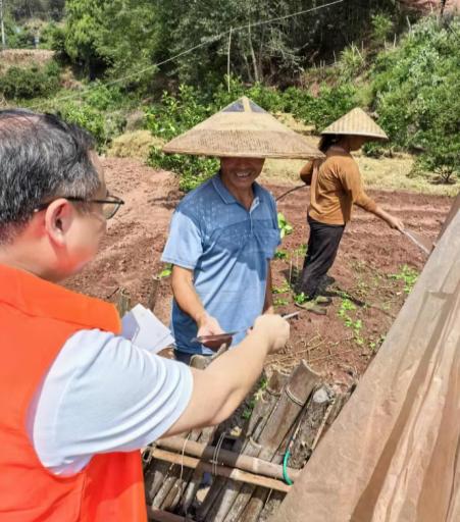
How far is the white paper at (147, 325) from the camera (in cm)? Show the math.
Edge pixels: (125, 312), (163, 349)
Physical size ≈ 15.5 cm
Size in pixels = √((163 − 125)² + (349 − 312)²) = 53 px
Focal length ≈ 490 px
Depth = focal length × physical size ÷ size in pixels = 490 × 15.5 ÷ 53 = 143.3 cm
